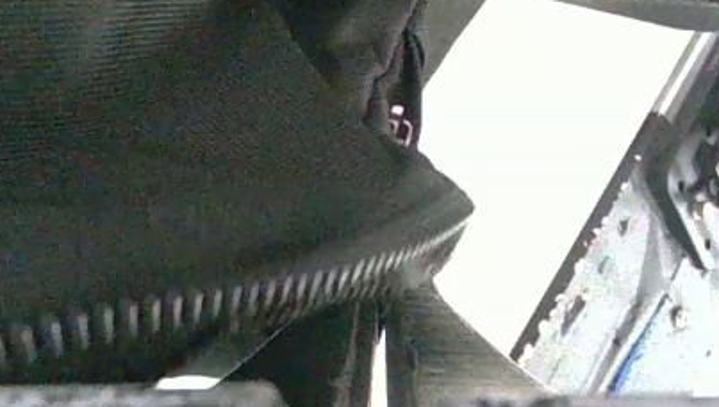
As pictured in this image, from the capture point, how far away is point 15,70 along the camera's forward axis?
123mm

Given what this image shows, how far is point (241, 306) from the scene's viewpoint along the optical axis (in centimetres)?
9.2

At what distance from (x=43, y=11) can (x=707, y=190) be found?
0.348 m

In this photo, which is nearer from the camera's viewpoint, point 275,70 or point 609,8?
point 275,70

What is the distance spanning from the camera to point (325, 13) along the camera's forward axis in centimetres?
16.1

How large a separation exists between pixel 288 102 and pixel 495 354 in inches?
2.87

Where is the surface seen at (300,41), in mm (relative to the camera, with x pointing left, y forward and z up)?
(12, 155, 33)

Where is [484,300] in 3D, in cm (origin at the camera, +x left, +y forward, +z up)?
(-4.7, 28.9, -3.6)

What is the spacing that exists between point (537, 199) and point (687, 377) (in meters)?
0.147

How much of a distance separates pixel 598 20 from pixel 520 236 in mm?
110

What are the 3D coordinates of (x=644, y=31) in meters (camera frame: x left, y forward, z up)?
(-0.139, 0.362, 0.084)

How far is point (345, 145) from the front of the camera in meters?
0.145

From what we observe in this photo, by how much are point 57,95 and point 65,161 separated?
0.040 ft

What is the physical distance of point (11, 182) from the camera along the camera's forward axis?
11.8 centimetres

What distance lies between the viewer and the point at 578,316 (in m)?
0.325

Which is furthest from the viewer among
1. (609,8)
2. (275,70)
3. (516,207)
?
(516,207)

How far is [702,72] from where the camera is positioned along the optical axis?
38.7 cm

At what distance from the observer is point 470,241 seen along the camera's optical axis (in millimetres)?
282

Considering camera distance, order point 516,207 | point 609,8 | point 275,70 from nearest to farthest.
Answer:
point 275,70
point 609,8
point 516,207

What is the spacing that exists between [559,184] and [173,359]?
25.3cm

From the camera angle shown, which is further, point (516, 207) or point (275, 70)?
point (516, 207)

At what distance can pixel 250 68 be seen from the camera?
0.474 ft
